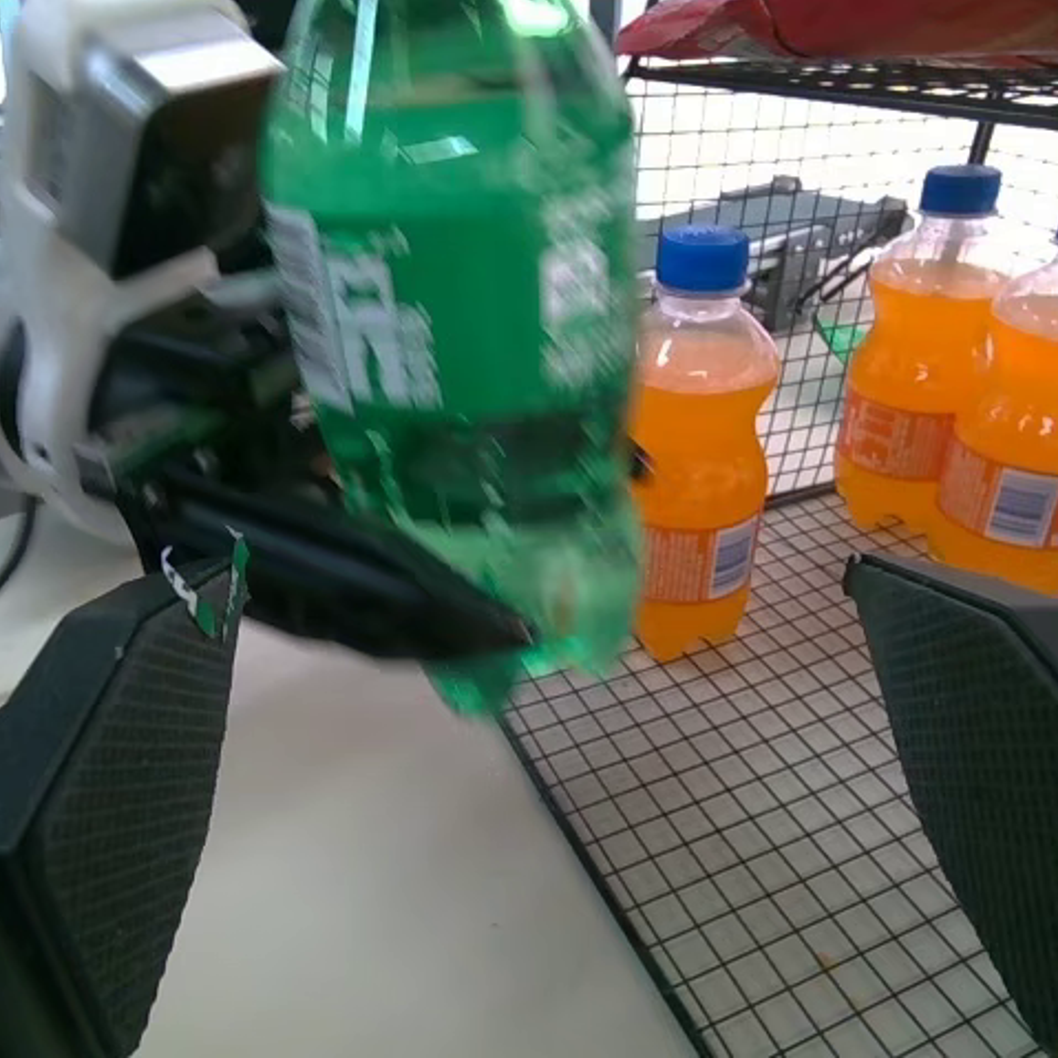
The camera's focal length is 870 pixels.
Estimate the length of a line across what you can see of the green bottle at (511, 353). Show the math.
Real size ≈ 5.8 cm
Edges: (300, 357), (633, 351)
Apparent size = √((633 - 300)² + (357 - 351)²) = 333 px
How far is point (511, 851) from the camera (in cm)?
27.1
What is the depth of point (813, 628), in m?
0.353
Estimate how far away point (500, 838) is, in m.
0.276
